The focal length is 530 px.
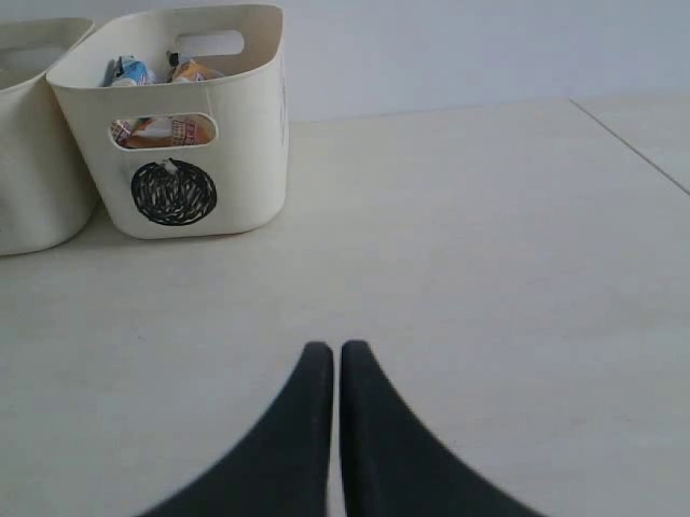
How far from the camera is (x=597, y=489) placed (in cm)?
27.0

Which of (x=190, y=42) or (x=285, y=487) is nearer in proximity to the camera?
(x=285, y=487)

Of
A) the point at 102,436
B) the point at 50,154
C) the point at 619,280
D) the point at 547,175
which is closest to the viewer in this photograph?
the point at 102,436

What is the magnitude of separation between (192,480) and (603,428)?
0.226m

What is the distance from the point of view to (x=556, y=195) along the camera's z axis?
0.498 meters

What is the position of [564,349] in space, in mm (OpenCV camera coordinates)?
(142, 73, 345)

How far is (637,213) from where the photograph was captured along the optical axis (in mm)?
466

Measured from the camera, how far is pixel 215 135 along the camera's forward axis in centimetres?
40.7

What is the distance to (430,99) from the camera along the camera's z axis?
0.671m

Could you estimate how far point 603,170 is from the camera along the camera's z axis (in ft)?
1.741

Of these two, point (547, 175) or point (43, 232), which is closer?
point (43, 232)

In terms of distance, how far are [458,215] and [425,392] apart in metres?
0.200

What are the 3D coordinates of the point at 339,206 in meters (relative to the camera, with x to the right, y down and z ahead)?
(-0.004, -0.028, 0.504)

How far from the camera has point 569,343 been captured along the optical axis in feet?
1.146

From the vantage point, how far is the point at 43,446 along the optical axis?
0.308 metres

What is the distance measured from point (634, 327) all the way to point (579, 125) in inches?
13.09

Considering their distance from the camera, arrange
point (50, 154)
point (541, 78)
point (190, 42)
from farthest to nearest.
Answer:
point (541, 78)
point (190, 42)
point (50, 154)

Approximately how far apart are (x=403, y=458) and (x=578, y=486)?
0.247 meters

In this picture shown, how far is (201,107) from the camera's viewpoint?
389 mm

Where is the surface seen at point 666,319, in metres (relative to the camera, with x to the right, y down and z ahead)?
(0.219, 0.057, 0.363)

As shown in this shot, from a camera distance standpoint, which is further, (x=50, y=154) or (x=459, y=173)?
(x=459, y=173)

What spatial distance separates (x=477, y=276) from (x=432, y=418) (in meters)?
0.135

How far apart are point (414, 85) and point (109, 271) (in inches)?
16.39
